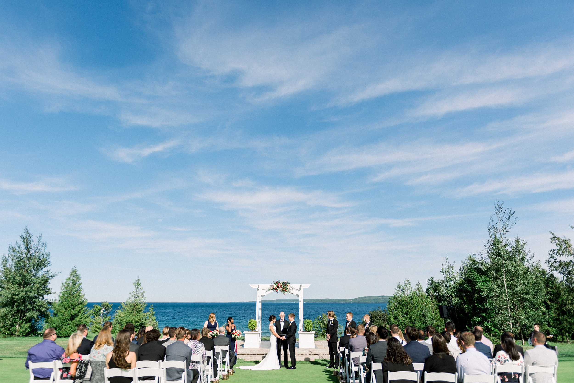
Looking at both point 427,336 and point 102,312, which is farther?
point 102,312

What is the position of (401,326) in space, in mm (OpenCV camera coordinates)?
(6866, 8082, 22453)

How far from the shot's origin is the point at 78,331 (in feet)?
22.1

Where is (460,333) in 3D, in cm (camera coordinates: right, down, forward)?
(274, 224, 592)

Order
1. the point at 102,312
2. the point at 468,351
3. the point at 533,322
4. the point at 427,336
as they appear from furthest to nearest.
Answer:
the point at 102,312 > the point at 533,322 > the point at 427,336 > the point at 468,351

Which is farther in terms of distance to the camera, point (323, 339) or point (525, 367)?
point (323, 339)

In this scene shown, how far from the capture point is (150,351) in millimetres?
6125

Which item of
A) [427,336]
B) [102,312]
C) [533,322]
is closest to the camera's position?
[427,336]

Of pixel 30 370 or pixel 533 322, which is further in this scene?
pixel 533 322

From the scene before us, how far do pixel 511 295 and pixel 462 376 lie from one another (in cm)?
1655

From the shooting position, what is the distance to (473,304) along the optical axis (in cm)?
2794

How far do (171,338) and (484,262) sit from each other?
1862cm

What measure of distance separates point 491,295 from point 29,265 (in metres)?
28.1

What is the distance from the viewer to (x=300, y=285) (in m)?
17.8

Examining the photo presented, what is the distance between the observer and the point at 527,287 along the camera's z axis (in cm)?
1880

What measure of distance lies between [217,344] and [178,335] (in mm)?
3132

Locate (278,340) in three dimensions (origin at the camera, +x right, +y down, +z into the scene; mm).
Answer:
(-255, 4539, 11391)

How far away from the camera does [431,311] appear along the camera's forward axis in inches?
912

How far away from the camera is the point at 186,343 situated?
24.5 ft

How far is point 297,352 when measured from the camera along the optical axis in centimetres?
1370

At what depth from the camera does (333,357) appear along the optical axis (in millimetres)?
11430

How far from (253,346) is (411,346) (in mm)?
10020

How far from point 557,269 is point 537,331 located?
23.9 meters
